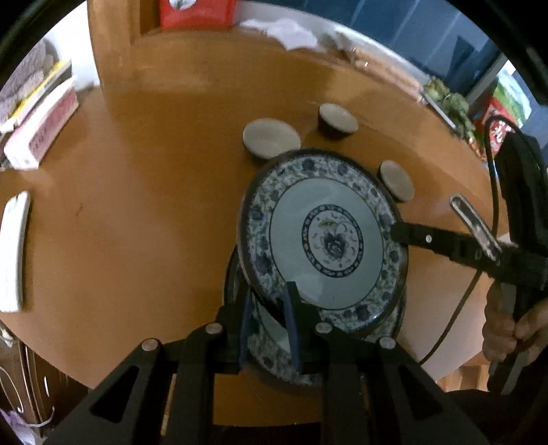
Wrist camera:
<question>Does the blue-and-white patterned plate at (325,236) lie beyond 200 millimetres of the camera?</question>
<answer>No.</answer>
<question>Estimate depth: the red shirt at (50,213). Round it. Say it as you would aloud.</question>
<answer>Not found.</answer>
